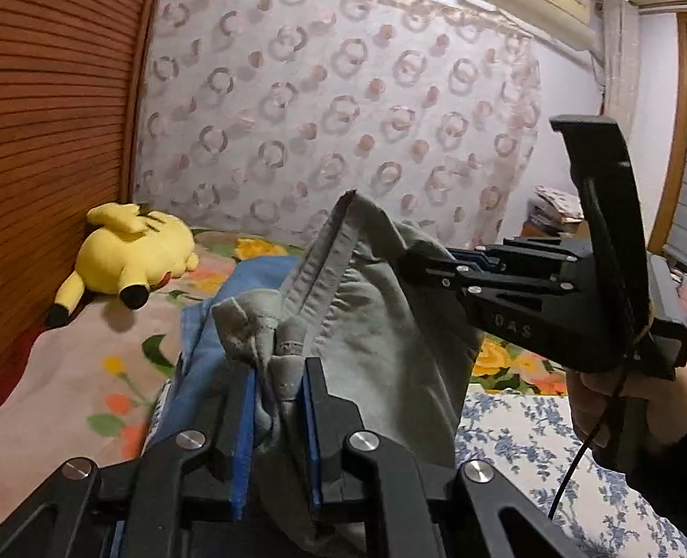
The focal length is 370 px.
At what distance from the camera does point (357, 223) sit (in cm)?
18.8

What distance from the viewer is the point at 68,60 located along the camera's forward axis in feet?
1.578

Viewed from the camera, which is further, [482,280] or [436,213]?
[436,213]

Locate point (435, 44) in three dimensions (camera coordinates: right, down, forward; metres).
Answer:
(0.539, -1.232, 1.680)

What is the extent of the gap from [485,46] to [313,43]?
3.141 feet

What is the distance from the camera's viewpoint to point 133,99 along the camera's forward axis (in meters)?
0.814

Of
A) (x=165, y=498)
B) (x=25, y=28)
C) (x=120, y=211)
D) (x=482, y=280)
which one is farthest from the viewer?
(x=120, y=211)

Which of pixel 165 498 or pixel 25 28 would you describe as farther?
pixel 25 28

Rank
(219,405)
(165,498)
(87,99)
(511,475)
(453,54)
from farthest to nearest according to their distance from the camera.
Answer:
(453,54)
(87,99)
(511,475)
(219,405)
(165,498)

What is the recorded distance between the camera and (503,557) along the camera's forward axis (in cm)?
4.4

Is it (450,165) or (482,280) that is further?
(450,165)

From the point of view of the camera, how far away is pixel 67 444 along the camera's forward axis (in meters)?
0.391

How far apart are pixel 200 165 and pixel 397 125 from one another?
3.459ft

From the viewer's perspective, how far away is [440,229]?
81.97 inches

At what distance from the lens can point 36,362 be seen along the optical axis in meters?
0.488

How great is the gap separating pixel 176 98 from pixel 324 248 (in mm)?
1905

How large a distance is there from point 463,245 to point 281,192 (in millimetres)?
1083

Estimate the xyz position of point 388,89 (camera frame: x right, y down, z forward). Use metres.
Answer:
(0.263, -0.968, 1.761)

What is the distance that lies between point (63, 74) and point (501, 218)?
216.5 centimetres

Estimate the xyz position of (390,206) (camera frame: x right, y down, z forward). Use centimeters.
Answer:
(26.2, -39.1, 200.5)

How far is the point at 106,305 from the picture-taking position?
0.674 m

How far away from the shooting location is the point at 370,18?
1.598 meters

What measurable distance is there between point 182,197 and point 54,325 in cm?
139.3
